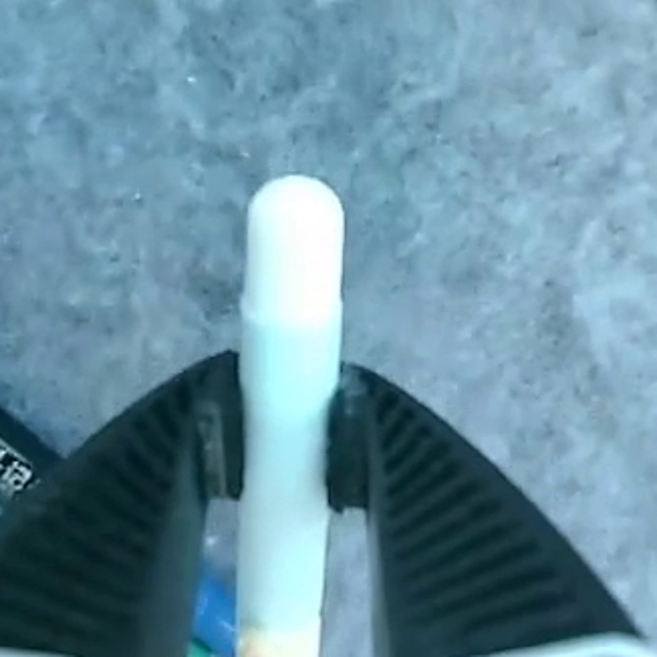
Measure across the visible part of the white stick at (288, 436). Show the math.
True size: about 1.1 cm
Edge pixels: (246, 435), (324, 437)
Size in pixels = sqrt((324 - 246)^2 + (437 - 435)^2) = 78 px
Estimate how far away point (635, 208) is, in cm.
16.6
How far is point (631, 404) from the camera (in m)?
0.175
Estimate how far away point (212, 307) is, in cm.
16.7
